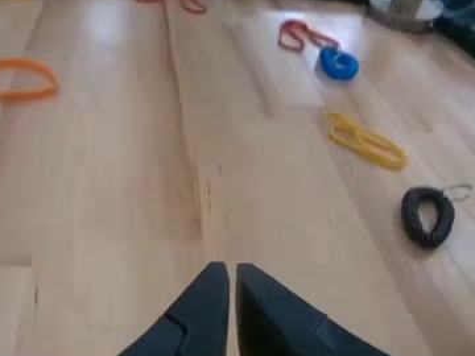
Q1. At what distance from the camera does the black coil appear in centimeters?
A1. 29.9 cm

Q2. 2 cm of clearance, enough for the black coil? Reply YES or NO.
A2. NO

